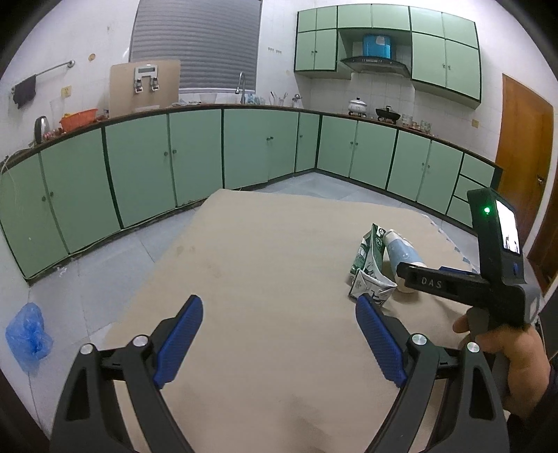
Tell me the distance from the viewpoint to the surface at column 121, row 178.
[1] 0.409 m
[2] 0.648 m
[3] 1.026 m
[3] 1.026 m
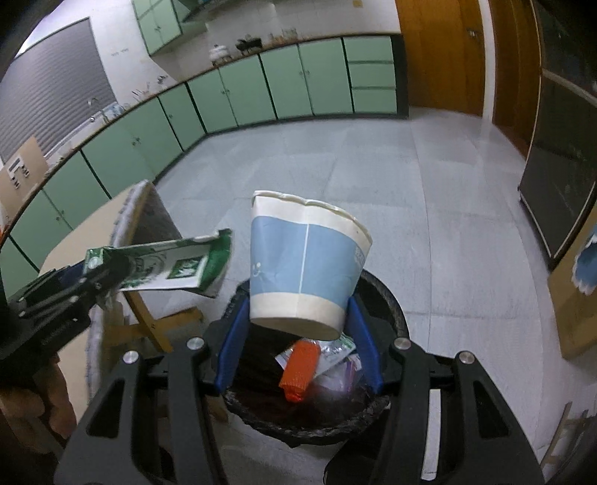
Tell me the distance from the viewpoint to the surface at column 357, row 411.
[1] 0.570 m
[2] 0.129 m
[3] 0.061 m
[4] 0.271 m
[4] 0.271 m
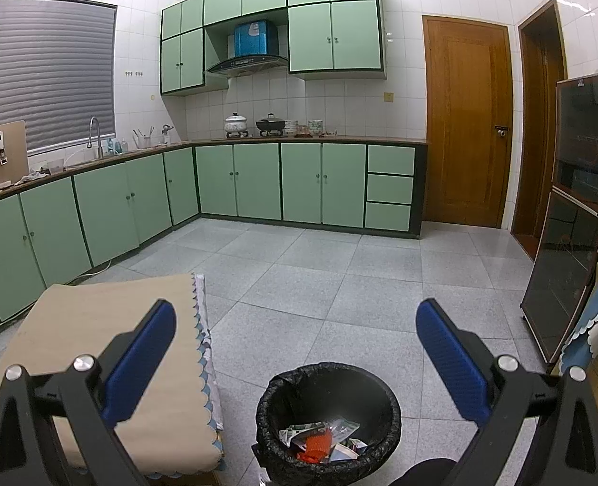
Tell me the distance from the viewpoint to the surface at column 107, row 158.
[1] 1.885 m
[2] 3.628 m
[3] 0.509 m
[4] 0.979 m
[1] 1.885 m
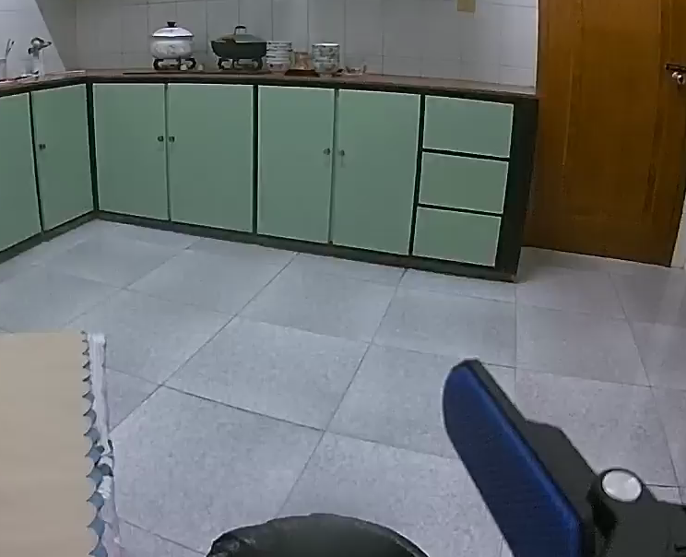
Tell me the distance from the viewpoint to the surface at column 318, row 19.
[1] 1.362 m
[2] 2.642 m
[2] 2.642 m
